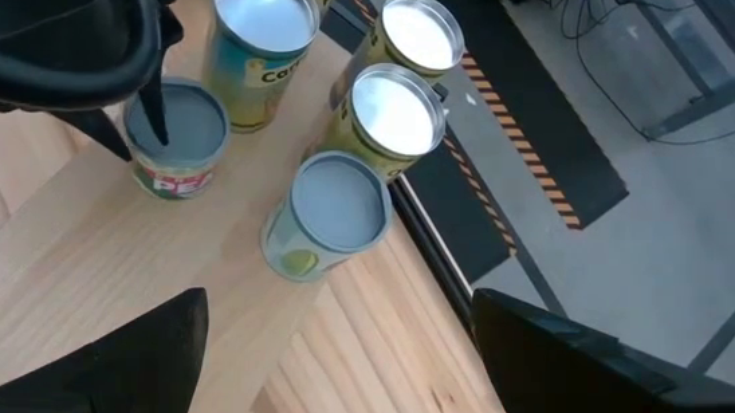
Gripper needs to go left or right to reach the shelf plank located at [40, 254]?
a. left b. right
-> a.
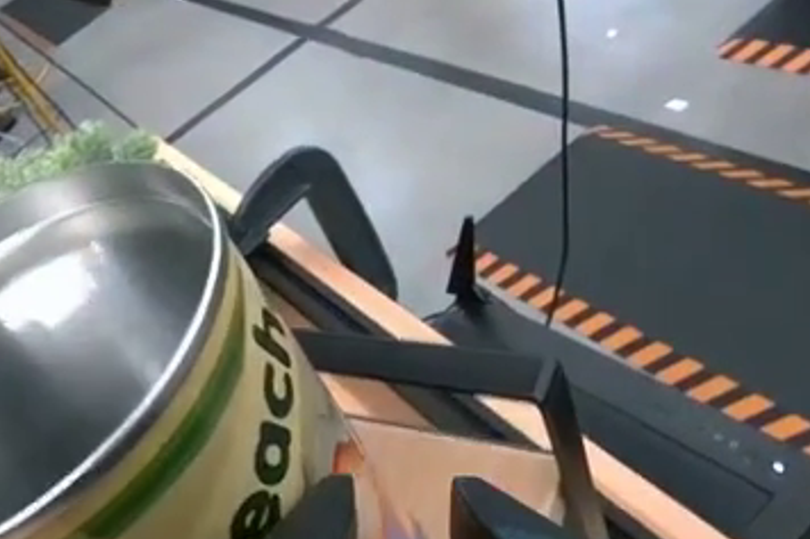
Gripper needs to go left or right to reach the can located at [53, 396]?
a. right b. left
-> b.
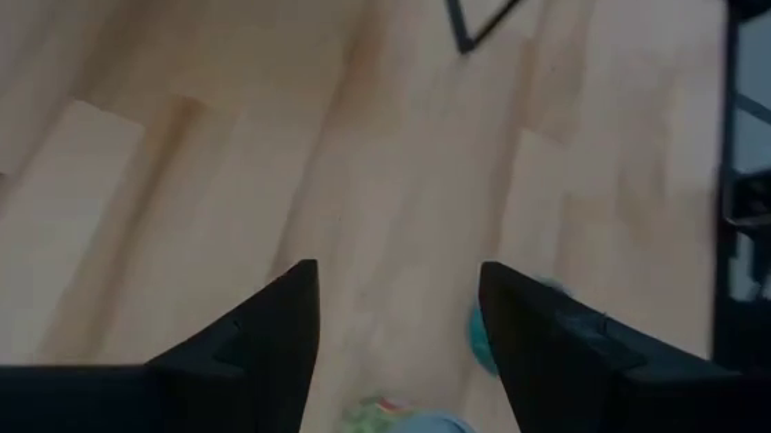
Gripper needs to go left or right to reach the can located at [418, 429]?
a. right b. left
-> a.
